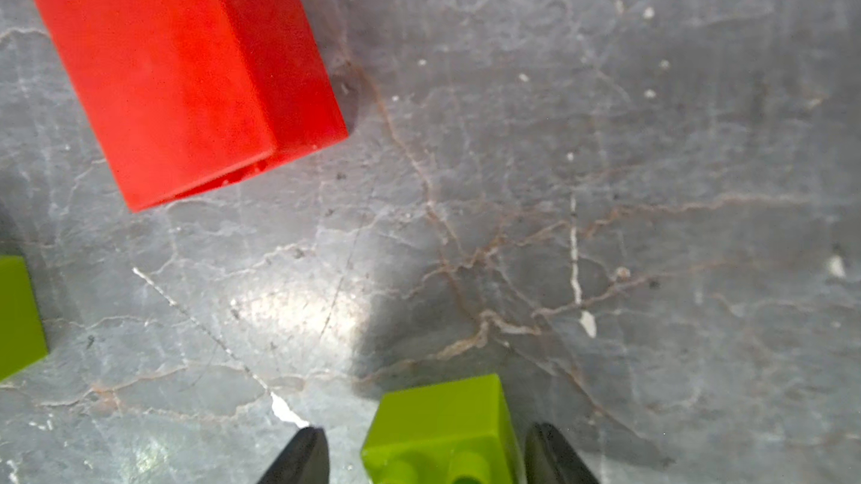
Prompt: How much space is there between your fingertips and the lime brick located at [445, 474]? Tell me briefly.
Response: Measured from the fingertips, the lime brick located at [445, 474] is 1.0 cm away.

